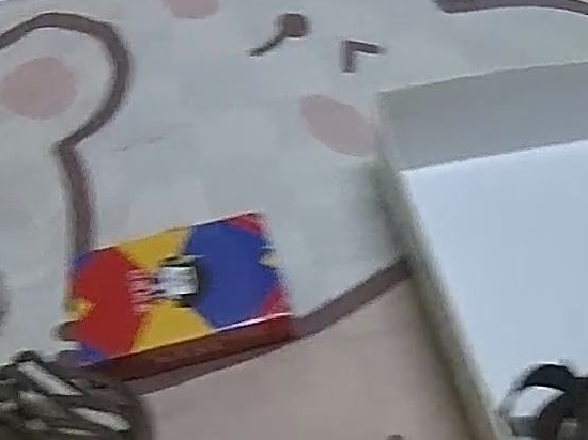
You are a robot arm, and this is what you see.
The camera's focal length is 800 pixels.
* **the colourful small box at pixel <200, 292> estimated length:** 9 centimetres
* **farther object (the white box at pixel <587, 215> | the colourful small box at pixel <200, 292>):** the white box
